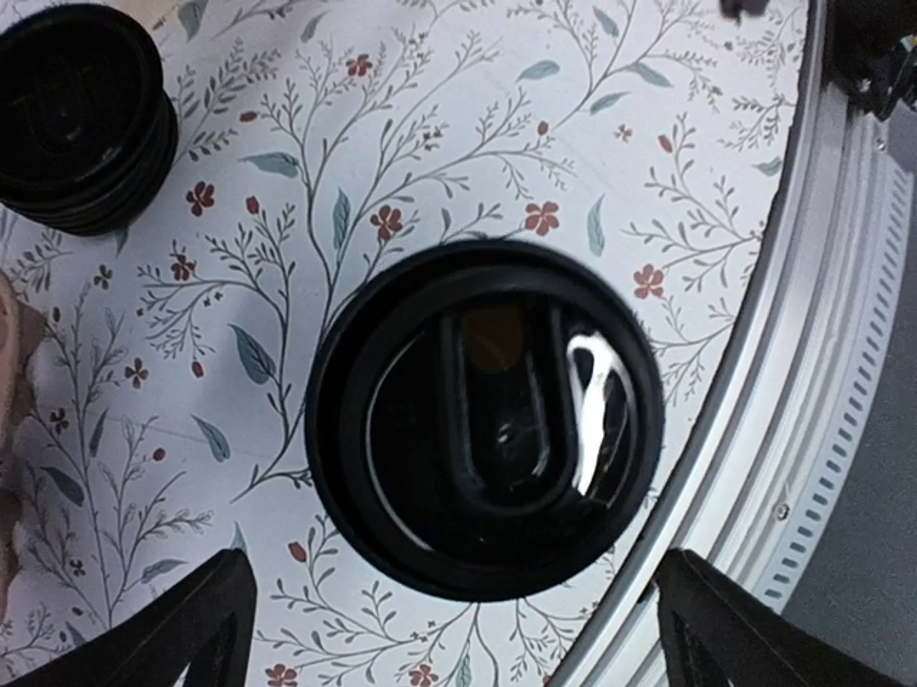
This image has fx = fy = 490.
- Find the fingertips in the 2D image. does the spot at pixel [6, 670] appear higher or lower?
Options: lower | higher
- lower
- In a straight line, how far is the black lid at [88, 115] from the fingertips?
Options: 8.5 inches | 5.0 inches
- 8.5 inches
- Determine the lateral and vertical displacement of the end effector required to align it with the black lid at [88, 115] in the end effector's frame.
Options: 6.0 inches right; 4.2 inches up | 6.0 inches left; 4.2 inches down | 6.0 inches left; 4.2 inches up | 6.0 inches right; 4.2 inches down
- 6.0 inches left; 4.2 inches up
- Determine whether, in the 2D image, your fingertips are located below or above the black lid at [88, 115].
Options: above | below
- below
